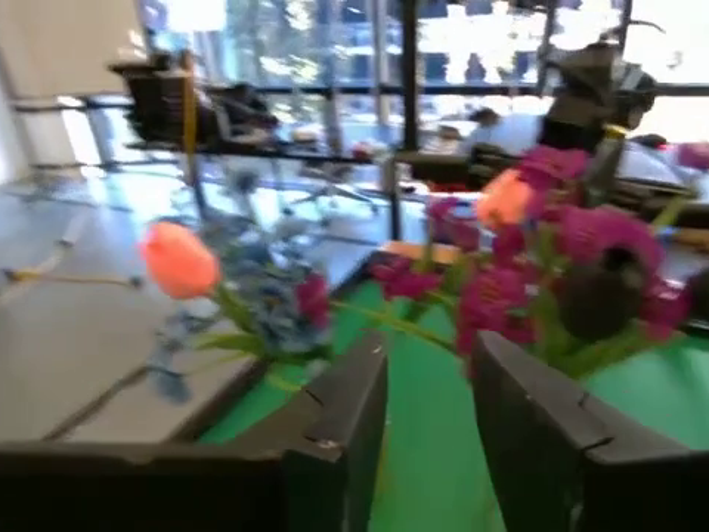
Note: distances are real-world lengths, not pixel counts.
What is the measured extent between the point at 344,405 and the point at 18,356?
283.2 cm

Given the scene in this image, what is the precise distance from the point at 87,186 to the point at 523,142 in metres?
4.69

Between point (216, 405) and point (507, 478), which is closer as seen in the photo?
point (507, 478)

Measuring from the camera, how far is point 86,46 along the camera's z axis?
390.6cm

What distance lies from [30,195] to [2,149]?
45.6 cm

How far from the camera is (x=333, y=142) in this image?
7.553 ft

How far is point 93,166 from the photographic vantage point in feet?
14.94

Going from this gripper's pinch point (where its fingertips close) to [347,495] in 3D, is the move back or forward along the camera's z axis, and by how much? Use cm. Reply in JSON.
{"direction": "back", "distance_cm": 4.9}

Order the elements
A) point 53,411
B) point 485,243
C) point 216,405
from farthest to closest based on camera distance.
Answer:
point 53,411
point 216,405
point 485,243

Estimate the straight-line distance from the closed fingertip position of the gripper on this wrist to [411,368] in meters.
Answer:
0.55

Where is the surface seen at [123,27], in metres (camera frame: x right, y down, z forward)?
(-1.753, -1.817, 3.760)

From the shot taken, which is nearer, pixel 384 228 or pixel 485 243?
pixel 485 243

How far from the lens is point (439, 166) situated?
1092mm

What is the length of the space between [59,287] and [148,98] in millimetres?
1360

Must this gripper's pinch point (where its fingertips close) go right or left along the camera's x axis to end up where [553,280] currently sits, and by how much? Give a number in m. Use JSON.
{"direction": "right", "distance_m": 0.080}

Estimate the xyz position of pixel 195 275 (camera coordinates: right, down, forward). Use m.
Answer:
(-0.087, 0.005, 0.269)

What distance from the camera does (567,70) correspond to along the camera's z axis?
1.522 ft

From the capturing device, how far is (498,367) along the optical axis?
0.08 metres

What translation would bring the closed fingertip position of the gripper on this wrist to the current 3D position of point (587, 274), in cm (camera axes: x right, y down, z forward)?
(9.1, -1.6, 10.8)

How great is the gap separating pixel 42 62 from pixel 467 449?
15.767 feet

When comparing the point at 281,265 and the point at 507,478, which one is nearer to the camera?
the point at 507,478

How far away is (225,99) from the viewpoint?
9.194 feet

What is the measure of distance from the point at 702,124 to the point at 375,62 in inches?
90.43

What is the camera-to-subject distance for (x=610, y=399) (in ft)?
1.83

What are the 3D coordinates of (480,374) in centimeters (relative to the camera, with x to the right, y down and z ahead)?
(2.5, 2.2, 9.3)

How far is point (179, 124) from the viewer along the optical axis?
8.152 ft

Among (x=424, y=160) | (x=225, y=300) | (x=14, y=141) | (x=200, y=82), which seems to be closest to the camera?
(x=225, y=300)
